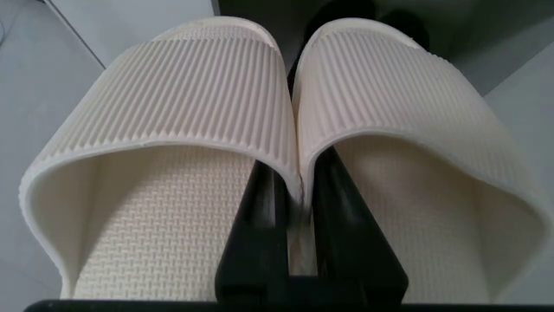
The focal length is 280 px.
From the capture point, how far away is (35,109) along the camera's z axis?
40.06 inches

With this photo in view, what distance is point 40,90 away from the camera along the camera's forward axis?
105.8cm

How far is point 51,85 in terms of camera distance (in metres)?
1.068

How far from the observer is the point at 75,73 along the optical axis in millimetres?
1086

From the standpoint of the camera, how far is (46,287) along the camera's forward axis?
0.755 m

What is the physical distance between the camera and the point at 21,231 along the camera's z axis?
81.5cm

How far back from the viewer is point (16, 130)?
38.50 inches

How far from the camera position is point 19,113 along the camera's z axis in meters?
1.012
